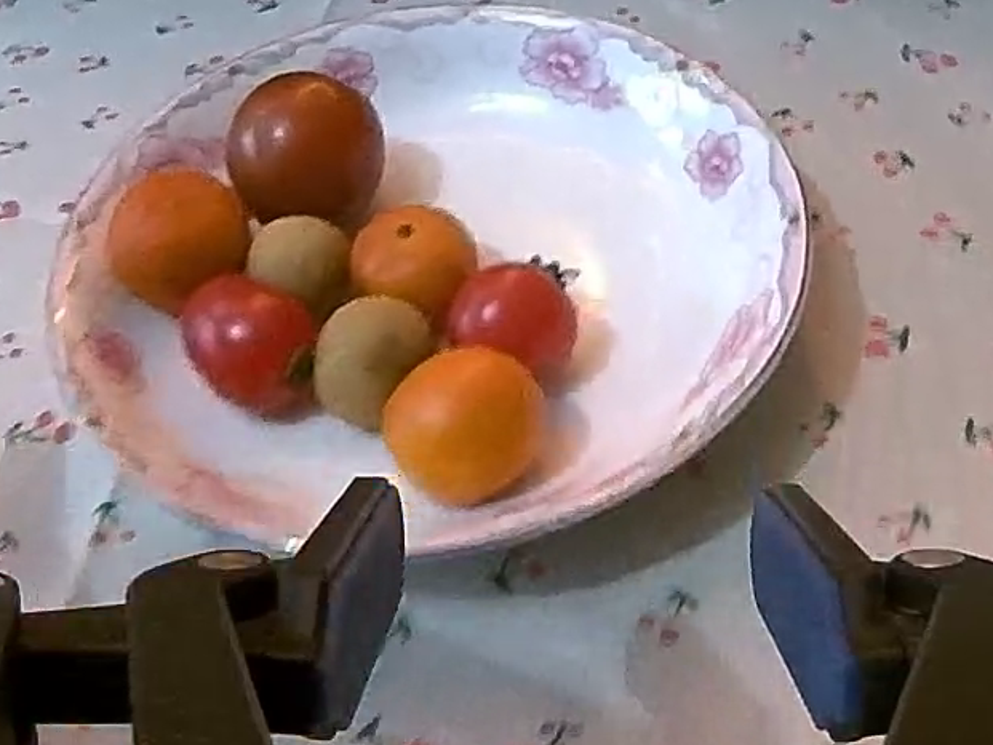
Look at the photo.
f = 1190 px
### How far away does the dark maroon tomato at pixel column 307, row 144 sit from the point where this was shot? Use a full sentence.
In camera coordinates, the dark maroon tomato at pixel column 307, row 144 has a depth of 28.9 cm.

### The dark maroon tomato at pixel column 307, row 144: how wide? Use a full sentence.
The dark maroon tomato at pixel column 307, row 144 is roughly 4.1 cm across.

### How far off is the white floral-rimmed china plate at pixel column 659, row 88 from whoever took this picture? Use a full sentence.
The white floral-rimmed china plate at pixel column 659, row 88 lies at roughly 32.3 cm from the camera.

